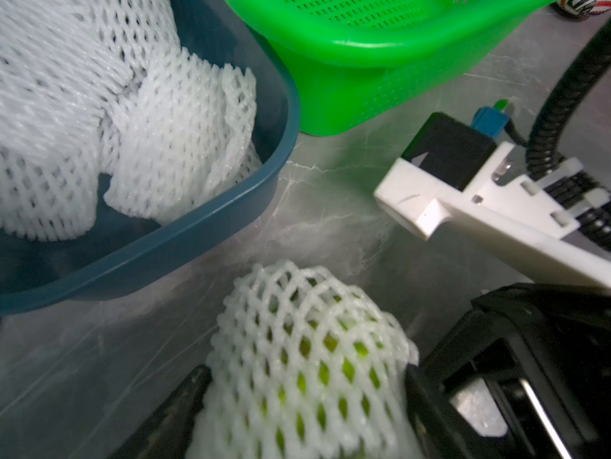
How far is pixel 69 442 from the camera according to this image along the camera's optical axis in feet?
0.419

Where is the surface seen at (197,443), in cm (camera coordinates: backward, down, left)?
(-7.7, 6.0, 3.2)

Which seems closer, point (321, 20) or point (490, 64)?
point (321, 20)

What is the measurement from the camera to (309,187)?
187mm

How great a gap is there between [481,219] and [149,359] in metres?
0.173

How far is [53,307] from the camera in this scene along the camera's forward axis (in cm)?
14.6

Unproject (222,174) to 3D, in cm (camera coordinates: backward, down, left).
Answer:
(-12.9, -2.5, 4.1)

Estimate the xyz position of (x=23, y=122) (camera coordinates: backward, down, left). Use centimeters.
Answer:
(-12.2, -4.6, 13.0)

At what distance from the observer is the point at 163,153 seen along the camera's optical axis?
0.152 meters

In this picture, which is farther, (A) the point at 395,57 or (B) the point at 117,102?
(B) the point at 117,102

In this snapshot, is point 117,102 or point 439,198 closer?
point 439,198

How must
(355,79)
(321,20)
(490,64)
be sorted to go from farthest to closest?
(490,64)
(355,79)
(321,20)

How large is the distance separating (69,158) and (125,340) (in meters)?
0.096

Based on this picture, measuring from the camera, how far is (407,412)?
83 millimetres

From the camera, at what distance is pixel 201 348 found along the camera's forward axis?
147mm

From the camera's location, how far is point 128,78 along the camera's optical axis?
0.517ft

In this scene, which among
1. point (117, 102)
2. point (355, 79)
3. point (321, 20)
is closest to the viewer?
point (321, 20)

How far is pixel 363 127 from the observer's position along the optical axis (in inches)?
8.29

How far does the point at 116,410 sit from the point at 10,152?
12.8cm

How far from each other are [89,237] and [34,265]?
29mm

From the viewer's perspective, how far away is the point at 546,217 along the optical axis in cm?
10.0

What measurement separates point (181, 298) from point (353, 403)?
0.117m

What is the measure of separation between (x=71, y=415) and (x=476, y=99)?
1.170ft
